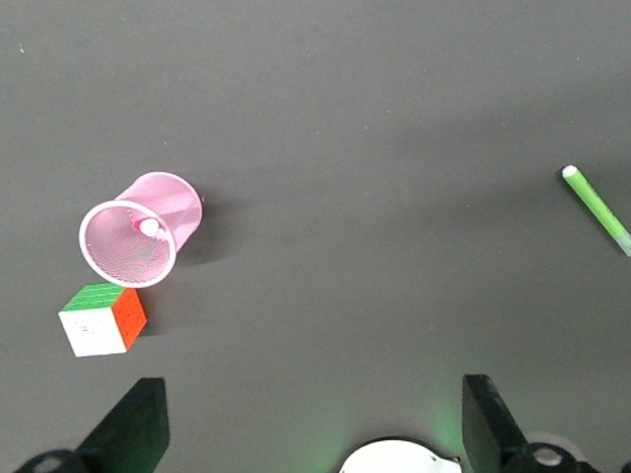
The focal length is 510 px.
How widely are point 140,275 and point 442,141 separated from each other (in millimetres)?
330

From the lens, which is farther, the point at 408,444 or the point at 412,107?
the point at 408,444

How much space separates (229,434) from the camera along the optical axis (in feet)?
2.318

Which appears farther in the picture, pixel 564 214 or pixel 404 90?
pixel 564 214

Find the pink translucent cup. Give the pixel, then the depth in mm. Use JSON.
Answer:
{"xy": [158, 212], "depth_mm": 489}

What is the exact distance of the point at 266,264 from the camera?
0.590 meters

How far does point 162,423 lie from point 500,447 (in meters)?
0.097

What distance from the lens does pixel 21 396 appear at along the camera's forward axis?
711 mm

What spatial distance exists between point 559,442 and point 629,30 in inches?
20.12

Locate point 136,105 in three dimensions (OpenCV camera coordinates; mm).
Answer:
(-182, -134, 526)

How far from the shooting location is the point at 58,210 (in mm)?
586

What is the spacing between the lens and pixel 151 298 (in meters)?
0.625

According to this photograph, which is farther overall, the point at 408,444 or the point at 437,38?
the point at 408,444

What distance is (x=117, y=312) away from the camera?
57.9 cm

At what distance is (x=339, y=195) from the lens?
545 millimetres

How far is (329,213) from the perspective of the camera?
555 millimetres

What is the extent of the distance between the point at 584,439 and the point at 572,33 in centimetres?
51.2

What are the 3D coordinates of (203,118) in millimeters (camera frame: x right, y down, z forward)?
(-114, -121, 525)
